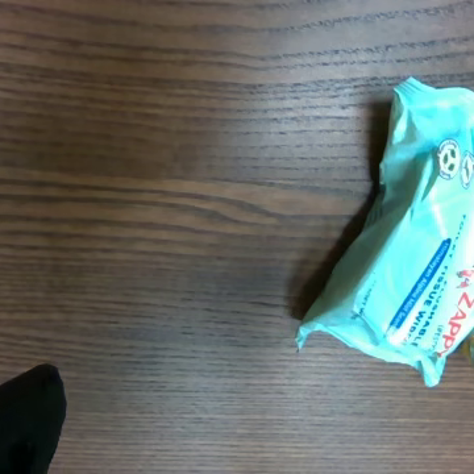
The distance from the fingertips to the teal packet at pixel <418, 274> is 9.6 centimeters.
